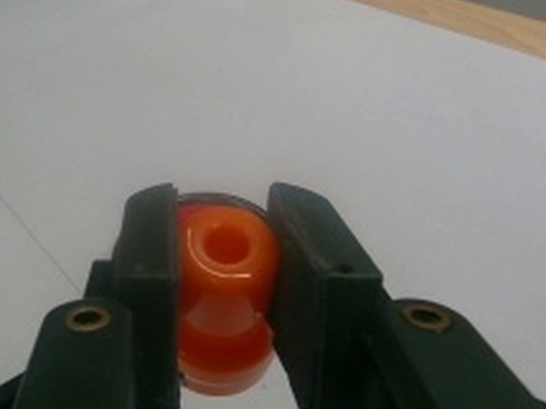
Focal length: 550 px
### is the orange stamp at x=222, y=301 closer than 70 millimeters to the camera
True or false?
False.

### Under 30 millimeters from the camera, point x=473, y=369? True or false?
False.

### In this picture, how far from the camera is point x=97, y=252? Use millimeters. Number only.
223

### camera to point x=102, y=341 distance pls
Use millimeters. Number only.
63

### How far is it from point x=473, y=369 over to the orange stamp at x=222, y=301? Use millimeters. Number only.
40

### Along the viewing direction, how far away is point x=11, y=80? Use millimeters. Number only.
329

